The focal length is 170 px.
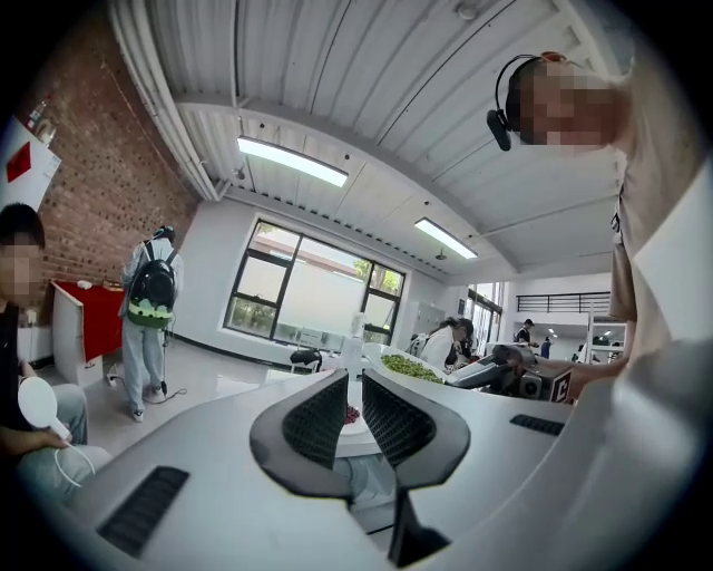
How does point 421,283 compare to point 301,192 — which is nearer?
point 301,192

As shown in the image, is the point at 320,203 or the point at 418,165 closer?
the point at 418,165

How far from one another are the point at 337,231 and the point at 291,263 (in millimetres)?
1113

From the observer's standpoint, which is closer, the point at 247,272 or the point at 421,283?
the point at 247,272

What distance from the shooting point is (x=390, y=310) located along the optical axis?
13.544 feet

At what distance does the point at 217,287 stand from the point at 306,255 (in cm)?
178.2

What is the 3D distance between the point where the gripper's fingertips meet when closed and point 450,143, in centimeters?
195.0

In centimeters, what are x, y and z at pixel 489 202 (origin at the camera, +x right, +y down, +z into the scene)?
(164.7, -107.8, 163.2)

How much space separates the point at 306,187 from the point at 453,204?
210.0 centimetres

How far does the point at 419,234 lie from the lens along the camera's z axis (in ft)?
9.447

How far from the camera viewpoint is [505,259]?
2293 millimetres

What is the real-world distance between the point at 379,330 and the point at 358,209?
2.739m

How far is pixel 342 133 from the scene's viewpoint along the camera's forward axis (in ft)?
4.115

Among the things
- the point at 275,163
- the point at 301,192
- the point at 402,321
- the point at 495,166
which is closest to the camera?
the point at 495,166

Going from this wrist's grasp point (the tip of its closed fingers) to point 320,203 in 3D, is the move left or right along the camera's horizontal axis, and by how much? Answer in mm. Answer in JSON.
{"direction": "left", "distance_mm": 624}

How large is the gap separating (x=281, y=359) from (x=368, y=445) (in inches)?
120.73

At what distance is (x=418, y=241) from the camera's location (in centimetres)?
313.6

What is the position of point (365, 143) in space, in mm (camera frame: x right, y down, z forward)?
(95, -1426, 1343)

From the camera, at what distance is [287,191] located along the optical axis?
2477mm

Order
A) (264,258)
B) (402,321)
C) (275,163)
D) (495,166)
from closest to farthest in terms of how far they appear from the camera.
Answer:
(495,166) < (275,163) < (264,258) < (402,321)

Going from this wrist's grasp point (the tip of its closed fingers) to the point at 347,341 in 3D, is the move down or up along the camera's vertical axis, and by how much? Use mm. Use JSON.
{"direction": "down", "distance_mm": 894}

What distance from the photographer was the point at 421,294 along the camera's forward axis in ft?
13.433

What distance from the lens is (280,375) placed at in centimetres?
41.6

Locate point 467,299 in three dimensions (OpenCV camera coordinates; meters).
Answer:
(3.467, 0.311, 4.721)

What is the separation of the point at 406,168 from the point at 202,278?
11.288 feet

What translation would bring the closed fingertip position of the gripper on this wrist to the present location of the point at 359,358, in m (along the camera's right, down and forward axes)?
(0.048, 1.217, 2.862)

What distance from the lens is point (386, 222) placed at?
2.811 meters
